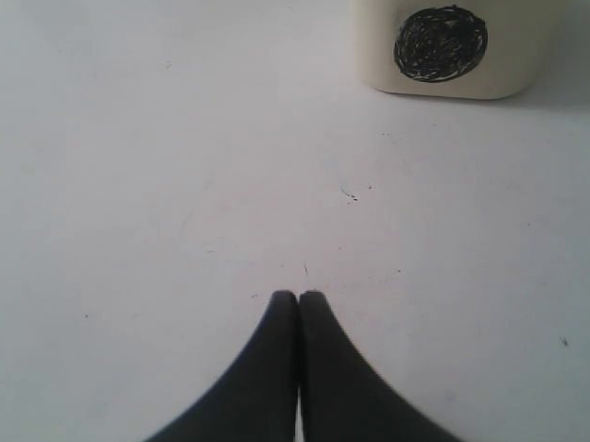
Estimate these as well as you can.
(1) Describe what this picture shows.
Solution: A pale, scuffed surface with dark gripper fingers at the bottom and part of a cream-coloured object with a black scribbled oval on it at the top right.
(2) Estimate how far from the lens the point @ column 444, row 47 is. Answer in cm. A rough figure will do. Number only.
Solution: 38
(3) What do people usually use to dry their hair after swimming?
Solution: A towel
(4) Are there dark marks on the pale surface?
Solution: Yes, there are several small dark marks on it.
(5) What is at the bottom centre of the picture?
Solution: It is a pair of dark gripper fingers.
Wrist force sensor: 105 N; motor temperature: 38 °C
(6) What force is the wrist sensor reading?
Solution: The wrist force sensor reads 105 N.
